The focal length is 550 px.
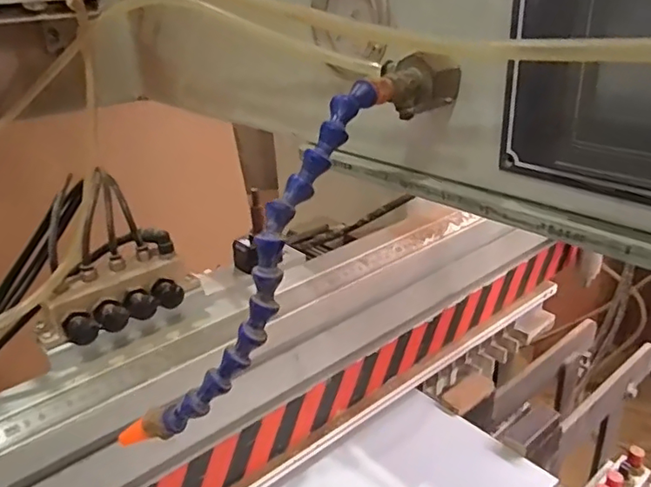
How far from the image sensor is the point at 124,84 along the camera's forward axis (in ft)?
2.323

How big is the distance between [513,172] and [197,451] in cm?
37.2

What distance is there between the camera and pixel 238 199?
81.5 centimetres

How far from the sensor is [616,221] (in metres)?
0.280

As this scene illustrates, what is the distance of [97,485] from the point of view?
444 mm

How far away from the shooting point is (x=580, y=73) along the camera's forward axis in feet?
0.863

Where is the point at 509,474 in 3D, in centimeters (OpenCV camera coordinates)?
(19.5, 24.4, 58.2)

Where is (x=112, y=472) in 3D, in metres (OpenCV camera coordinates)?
(-0.174, 0.187, 0.449)

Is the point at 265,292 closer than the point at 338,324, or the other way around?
the point at 265,292

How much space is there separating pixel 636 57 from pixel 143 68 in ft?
1.980

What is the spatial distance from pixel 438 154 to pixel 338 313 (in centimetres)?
25.3

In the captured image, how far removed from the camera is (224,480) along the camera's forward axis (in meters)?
0.532

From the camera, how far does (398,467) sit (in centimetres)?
60.1

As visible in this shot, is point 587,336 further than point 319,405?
Yes

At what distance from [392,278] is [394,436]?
0.620 ft

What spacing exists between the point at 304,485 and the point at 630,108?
48.7 cm

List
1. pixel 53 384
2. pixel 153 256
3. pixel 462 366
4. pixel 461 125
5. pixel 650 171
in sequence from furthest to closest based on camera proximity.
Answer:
pixel 462 366
pixel 153 256
pixel 53 384
pixel 461 125
pixel 650 171

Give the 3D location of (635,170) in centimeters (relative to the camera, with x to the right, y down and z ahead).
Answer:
(15.0, -3.6, 26.5)

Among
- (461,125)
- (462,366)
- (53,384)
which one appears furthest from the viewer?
(462,366)

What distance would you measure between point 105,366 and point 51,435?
0.062 m

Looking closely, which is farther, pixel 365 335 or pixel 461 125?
pixel 365 335

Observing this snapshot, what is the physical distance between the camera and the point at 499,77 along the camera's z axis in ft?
1.000

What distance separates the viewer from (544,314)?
0.919m
